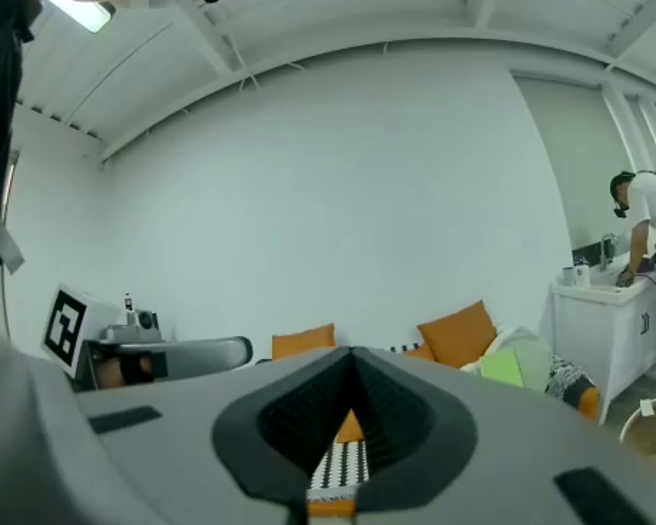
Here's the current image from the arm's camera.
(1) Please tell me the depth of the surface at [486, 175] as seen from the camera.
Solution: ~3 ft
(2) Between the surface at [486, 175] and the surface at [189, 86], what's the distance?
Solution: ~8 ft
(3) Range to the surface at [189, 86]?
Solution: ~4 ft
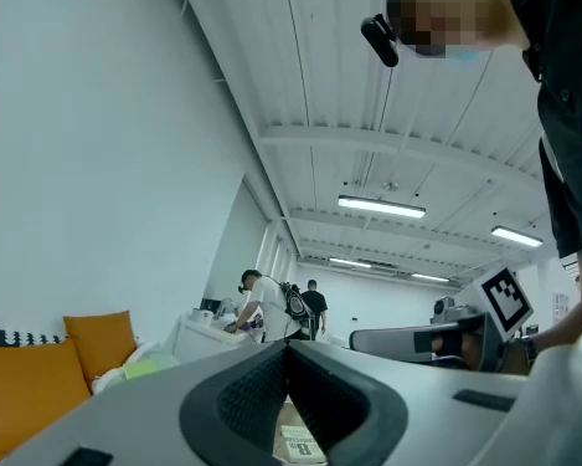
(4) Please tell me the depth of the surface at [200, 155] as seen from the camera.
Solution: ~5 ft
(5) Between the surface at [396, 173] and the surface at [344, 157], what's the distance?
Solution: ~2 ft
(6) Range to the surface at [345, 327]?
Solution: ~14 ft
